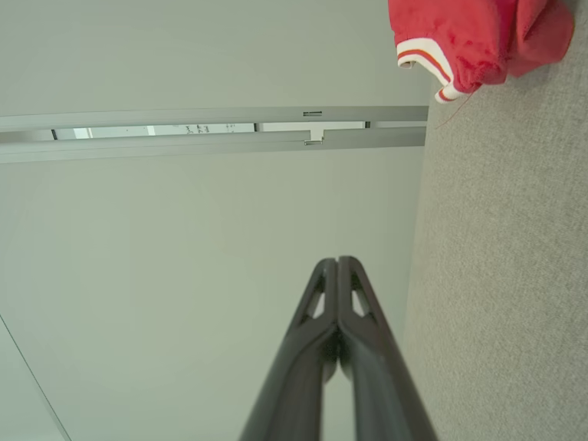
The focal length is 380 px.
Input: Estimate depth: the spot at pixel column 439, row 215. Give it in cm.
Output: 34.9
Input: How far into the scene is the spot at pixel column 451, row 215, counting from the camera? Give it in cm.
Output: 31.4
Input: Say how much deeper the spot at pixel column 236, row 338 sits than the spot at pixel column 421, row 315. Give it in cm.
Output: 53.5
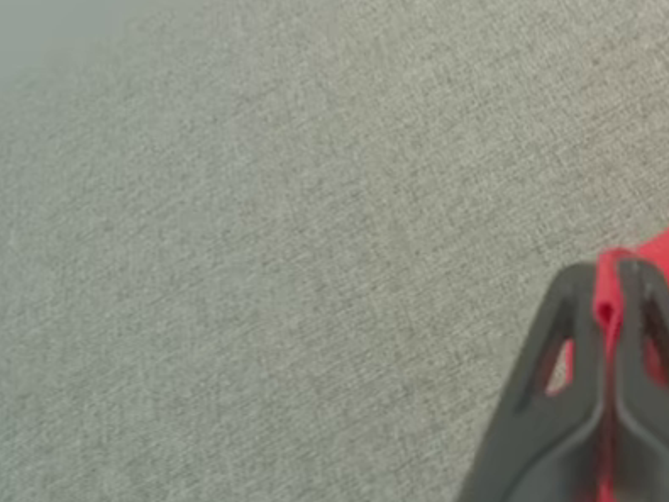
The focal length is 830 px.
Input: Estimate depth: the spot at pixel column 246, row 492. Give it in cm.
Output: 19.9
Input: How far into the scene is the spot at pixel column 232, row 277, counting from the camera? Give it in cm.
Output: 24.3
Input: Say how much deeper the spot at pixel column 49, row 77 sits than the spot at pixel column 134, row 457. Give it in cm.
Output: 18.1
